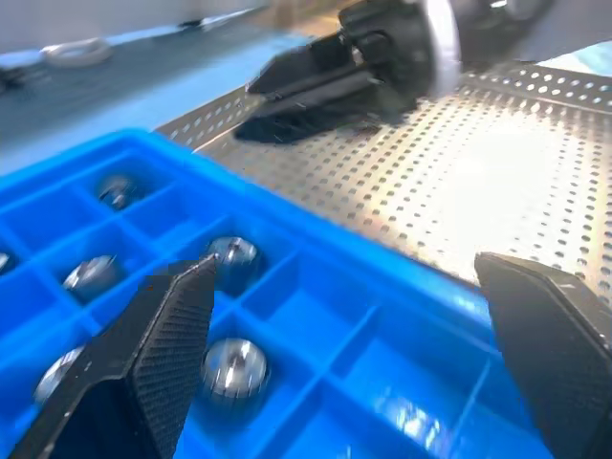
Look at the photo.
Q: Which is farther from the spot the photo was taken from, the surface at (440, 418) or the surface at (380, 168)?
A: the surface at (380, 168)
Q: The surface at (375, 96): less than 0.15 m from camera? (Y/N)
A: N
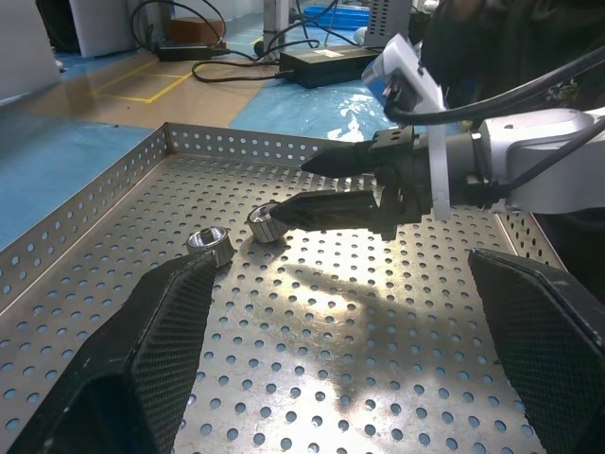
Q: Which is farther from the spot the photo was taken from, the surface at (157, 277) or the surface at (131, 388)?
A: the surface at (157, 277)
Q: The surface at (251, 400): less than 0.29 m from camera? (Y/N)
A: Y
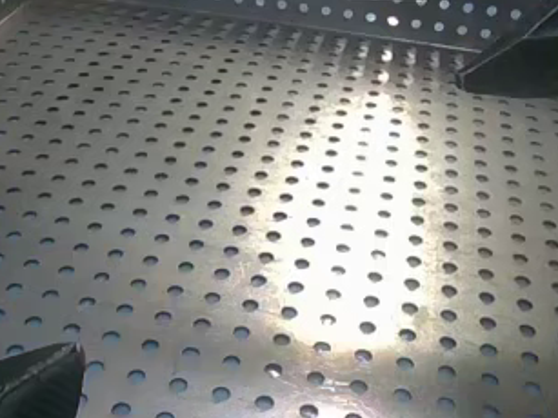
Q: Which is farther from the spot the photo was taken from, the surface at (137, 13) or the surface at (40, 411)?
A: the surface at (137, 13)
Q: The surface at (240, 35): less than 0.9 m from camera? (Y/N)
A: Y
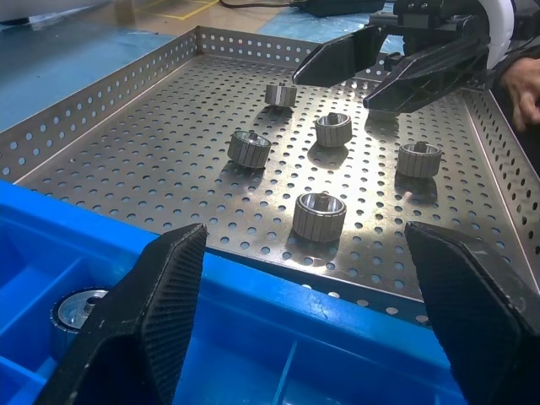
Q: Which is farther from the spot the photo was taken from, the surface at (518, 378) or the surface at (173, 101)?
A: the surface at (173, 101)
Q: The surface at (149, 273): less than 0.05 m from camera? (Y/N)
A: N
